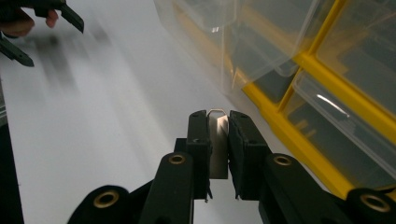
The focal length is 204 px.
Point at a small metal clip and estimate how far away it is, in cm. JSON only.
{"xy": [217, 140], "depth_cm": 9.1}
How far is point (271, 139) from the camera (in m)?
0.263
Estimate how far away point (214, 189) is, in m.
0.235
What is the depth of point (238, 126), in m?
0.085
